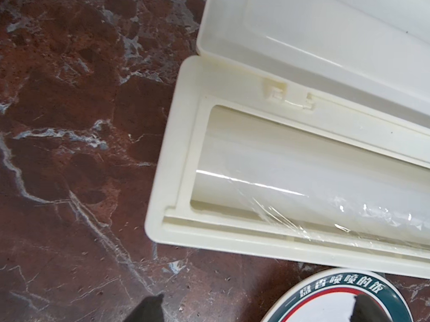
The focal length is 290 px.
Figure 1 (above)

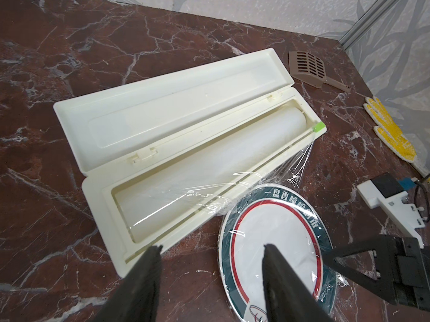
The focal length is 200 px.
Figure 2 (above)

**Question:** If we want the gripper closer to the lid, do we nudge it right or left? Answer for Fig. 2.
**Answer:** Left.

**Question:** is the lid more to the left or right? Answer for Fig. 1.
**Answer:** Right.

